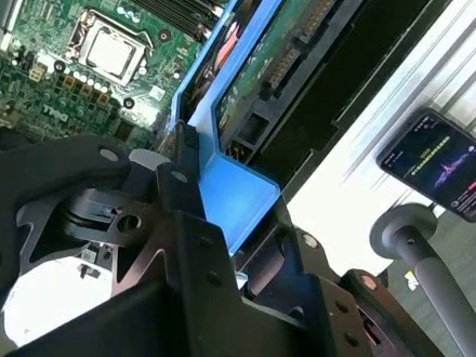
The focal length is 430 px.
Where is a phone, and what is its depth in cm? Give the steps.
Position in the image: (433, 155)
Endpoints: (429, 198), (472, 136)
Span in pixels = √((472 − 429)² + (198 − 136)²) = 75 px
True span ≈ 8.0 cm
Depth = focal length × true span ÷ span in pixels = 430 × 8.0 ÷ 75 = 45.9 cm
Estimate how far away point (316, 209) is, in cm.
51.6
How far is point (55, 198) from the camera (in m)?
0.092
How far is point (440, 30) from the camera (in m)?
0.411
